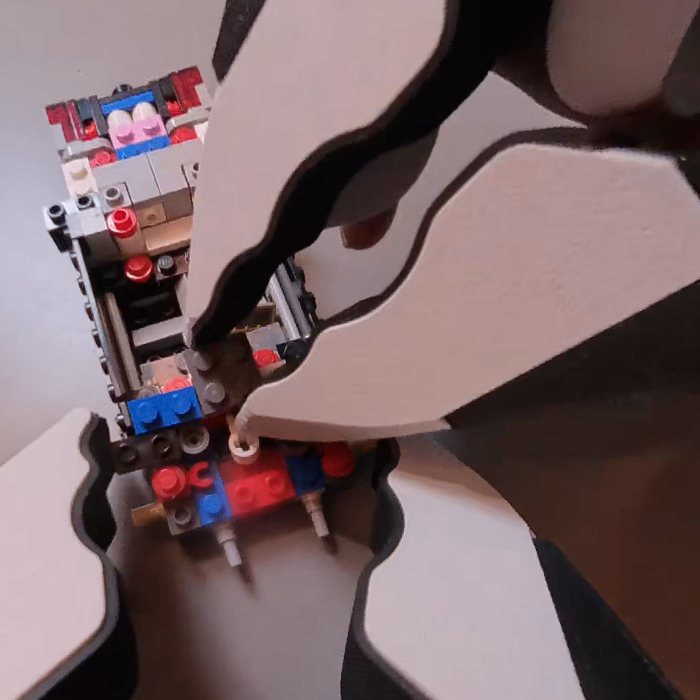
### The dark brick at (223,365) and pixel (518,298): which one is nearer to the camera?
Pixel (518,298)

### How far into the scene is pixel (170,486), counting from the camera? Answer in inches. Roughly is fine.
About 5 inches

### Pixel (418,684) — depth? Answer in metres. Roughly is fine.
About 0.06 metres

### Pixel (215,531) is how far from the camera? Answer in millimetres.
About 126 millimetres

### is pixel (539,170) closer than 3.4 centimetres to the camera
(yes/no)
No

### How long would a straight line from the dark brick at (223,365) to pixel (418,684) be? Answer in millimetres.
About 85 millimetres

